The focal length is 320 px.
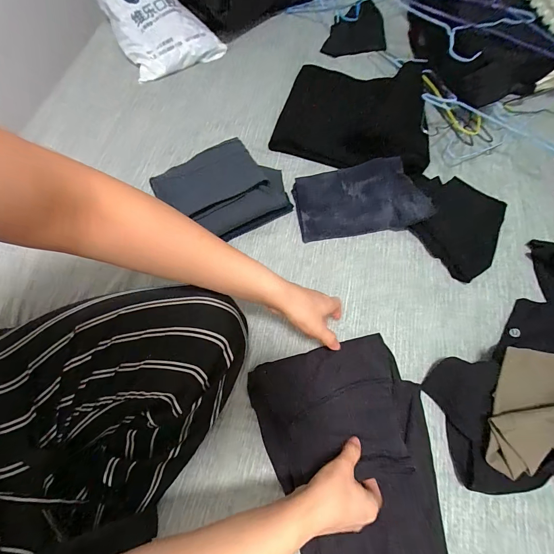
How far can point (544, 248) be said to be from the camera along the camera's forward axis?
55.2 cm

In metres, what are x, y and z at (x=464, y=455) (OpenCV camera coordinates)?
(0.248, 0.237, 0.424)

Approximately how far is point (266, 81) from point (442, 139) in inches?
16.37

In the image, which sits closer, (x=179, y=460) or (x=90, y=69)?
(x=179, y=460)

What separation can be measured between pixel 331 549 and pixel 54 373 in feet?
1.265

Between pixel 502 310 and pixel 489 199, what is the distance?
20.6cm

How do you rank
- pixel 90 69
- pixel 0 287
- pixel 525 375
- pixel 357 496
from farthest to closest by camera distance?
1. pixel 90 69
2. pixel 0 287
3. pixel 525 375
4. pixel 357 496

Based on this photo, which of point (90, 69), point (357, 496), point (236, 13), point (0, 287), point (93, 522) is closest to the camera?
point (357, 496)

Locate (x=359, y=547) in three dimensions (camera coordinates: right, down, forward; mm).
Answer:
(98, 321, 376)

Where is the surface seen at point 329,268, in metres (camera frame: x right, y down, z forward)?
(0.090, -0.015, 0.551)

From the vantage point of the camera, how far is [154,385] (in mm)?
352

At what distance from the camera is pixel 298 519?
28.8cm

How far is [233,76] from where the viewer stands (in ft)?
2.469

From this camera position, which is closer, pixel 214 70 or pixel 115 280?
pixel 115 280

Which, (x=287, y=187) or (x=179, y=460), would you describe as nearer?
(x=179, y=460)

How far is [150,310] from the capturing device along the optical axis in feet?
1.210

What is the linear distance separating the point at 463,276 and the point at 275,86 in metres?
0.584

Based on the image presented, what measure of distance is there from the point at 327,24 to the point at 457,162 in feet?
1.766

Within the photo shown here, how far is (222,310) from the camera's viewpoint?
0.377 m

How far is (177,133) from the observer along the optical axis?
0.673 metres

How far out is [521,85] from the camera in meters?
0.672

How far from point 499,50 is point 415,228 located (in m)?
0.398

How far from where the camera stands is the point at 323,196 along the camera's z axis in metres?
0.578
